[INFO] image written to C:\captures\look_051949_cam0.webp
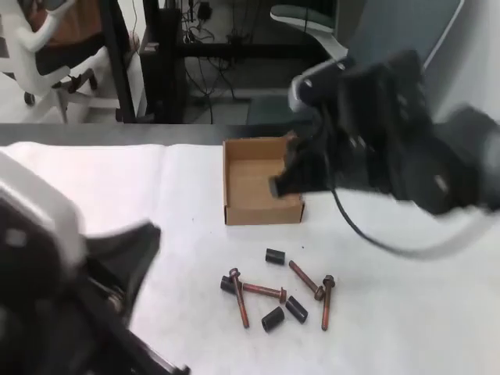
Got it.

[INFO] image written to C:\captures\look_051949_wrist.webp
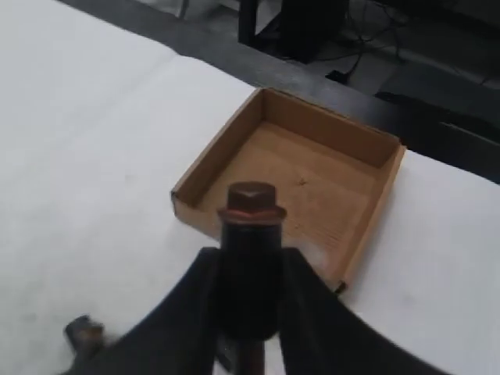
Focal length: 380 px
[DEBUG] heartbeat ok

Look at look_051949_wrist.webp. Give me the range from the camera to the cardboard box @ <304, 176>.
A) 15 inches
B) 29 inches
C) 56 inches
A
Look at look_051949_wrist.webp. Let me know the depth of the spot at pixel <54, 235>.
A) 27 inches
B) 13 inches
B
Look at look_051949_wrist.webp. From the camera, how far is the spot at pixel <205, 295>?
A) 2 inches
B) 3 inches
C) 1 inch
B
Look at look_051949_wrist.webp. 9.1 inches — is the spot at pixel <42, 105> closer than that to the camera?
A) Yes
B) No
B
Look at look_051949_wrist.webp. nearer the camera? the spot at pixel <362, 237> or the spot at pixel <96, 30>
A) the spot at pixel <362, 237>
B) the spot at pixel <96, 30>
A
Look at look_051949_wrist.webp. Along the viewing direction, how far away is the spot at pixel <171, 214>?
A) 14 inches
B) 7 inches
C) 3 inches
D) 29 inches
A
